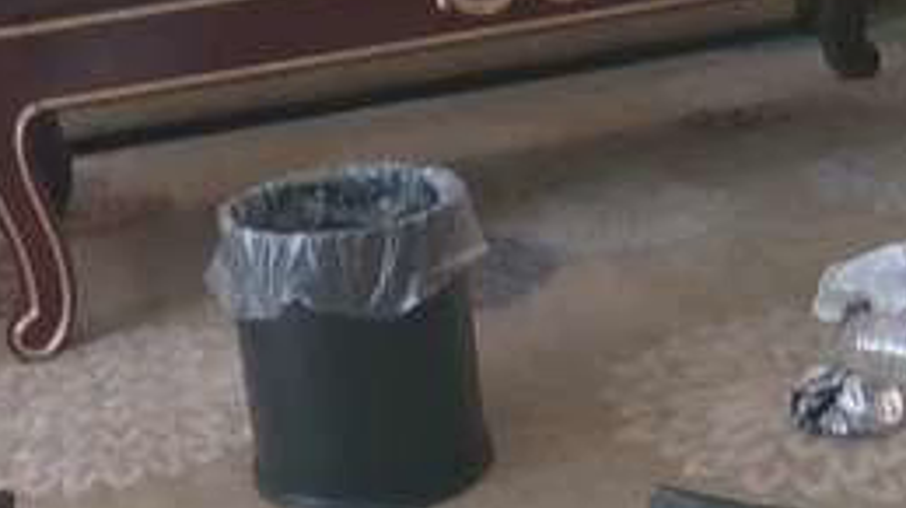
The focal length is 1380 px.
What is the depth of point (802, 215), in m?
1.834
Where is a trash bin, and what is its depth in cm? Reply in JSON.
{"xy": [341, 268], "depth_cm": 113.9}
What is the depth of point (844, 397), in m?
1.209
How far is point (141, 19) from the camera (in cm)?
162.6
